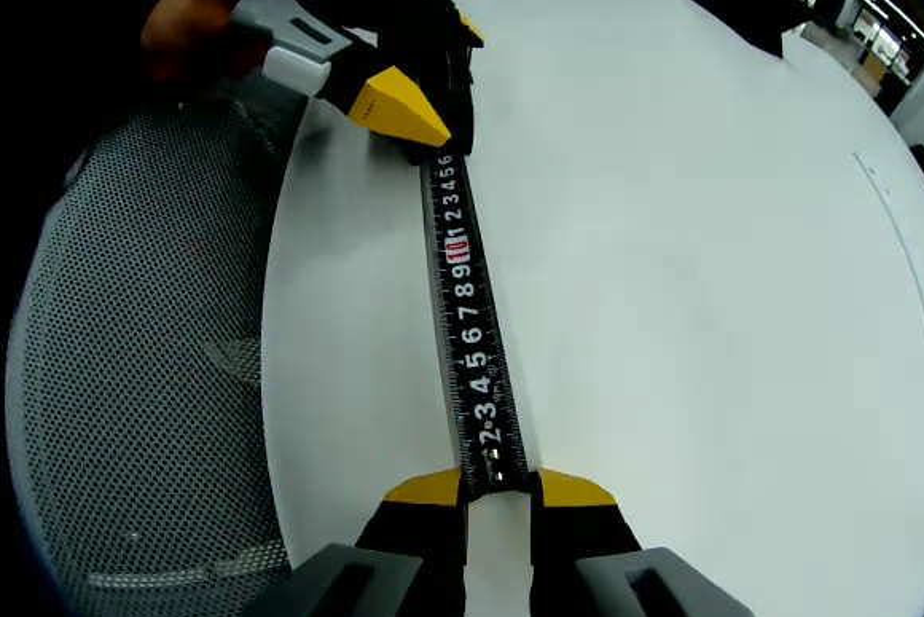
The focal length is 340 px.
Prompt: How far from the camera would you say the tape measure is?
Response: 12 cm

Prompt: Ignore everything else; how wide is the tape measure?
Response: 2 cm

